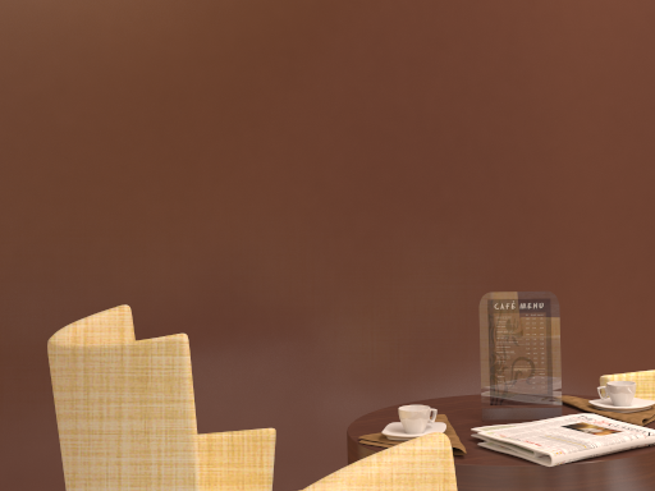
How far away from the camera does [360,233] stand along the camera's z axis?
14.1ft

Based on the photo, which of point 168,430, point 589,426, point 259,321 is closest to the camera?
point 168,430

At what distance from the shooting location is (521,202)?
449 centimetres

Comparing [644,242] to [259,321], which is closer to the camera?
[259,321]

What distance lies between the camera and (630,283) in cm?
463

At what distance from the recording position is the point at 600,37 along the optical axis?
15.0 feet

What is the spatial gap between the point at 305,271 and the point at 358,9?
1008 millimetres

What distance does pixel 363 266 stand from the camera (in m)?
4.30

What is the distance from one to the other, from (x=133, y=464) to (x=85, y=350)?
9.7 inches

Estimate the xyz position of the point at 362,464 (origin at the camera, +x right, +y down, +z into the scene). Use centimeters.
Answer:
(4, 23, 120)

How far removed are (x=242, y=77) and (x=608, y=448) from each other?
84.3 inches

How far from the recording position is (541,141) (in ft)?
14.8

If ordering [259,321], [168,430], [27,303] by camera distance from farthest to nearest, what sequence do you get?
1. [259,321]
2. [27,303]
3. [168,430]

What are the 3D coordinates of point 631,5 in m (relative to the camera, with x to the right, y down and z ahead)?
(1.26, -1.00, 4.59)

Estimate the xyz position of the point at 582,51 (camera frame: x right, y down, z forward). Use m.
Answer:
(1.04, -0.79, 4.54)

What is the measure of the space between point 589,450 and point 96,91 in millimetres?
2210

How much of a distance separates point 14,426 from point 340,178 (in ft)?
4.65

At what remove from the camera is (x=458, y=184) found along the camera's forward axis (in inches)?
174

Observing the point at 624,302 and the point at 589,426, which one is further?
the point at 624,302

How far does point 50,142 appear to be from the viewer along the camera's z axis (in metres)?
3.87

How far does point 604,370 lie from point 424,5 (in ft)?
5.43

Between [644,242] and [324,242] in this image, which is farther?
[644,242]

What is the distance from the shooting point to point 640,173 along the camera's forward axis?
463cm
